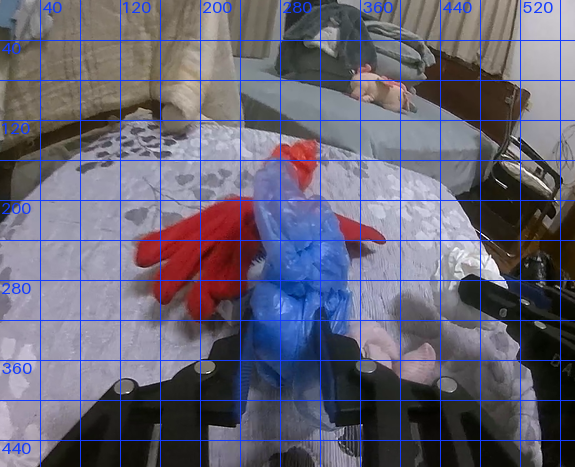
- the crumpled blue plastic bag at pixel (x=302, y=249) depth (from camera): 12.8 centimetres
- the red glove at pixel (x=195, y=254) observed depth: 13.9 centimetres
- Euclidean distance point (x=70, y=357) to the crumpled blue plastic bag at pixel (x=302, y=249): 15.7 centimetres
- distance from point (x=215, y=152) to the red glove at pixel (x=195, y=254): 22.7 centimetres
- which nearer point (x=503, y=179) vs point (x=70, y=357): Point (x=70, y=357)
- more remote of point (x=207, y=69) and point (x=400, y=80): Point (x=400, y=80)
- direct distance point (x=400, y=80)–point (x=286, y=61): 61.8 centimetres
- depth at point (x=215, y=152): 32.9 centimetres
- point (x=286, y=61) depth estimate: 125.4 centimetres
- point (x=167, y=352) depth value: 13.7 centimetres
